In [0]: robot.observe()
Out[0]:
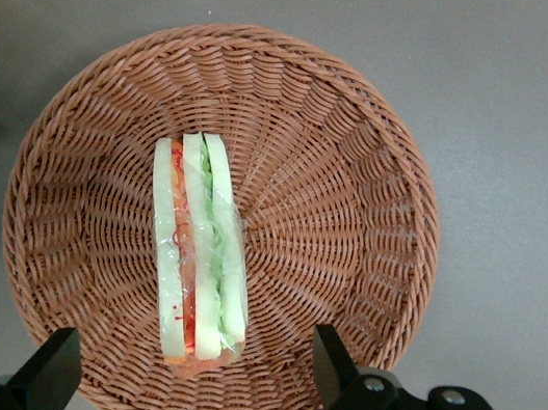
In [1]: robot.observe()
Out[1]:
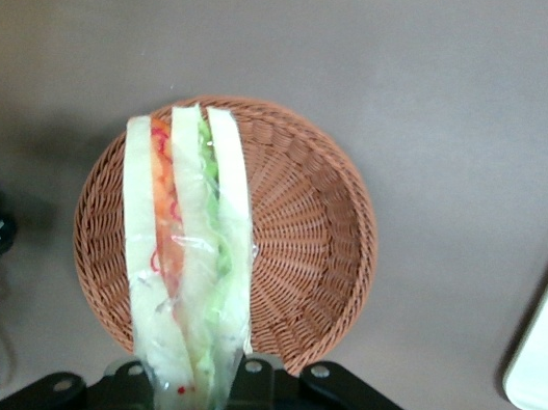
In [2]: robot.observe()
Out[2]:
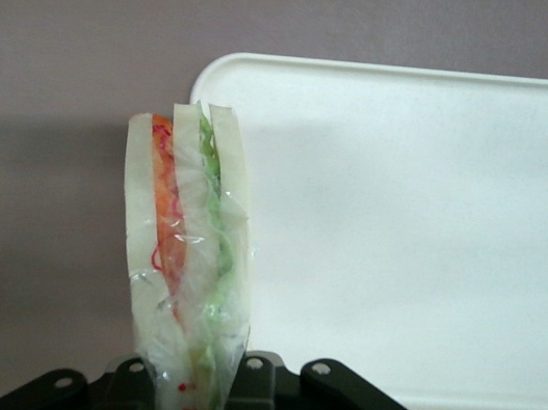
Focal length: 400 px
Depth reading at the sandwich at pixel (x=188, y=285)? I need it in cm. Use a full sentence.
Measured from the camera, the sandwich at pixel (x=188, y=285) is 14.1 cm away.
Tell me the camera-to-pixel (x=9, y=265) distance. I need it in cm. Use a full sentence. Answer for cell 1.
Pixel (x=9, y=265) sits 44.1 cm from the camera.
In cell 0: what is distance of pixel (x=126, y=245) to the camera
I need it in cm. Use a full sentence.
Along the camera's viewing axis, pixel (x=126, y=245) is 31.1 cm out.
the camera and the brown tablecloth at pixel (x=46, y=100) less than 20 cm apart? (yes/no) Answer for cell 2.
No
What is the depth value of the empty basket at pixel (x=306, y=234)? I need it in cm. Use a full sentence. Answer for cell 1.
The empty basket at pixel (x=306, y=234) sits 42.6 cm from the camera.
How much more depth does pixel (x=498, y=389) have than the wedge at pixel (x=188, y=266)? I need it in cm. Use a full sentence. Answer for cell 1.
Seen from the camera, pixel (x=498, y=389) lies further off than the wedge at pixel (x=188, y=266) by about 33.8 cm.
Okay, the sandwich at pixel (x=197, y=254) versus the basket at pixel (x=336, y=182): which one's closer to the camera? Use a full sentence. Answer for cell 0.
Measured from the camera, the closer of the sandwich at pixel (x=197, y=254) and the basket at pixel (x=336, y=182) is the sandwich.
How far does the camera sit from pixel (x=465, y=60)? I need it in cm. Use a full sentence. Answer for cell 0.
In camera coordinates, pixel (x=465, y=60) has a depth of 31.0 cm.
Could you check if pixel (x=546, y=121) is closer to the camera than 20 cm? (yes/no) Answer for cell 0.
No
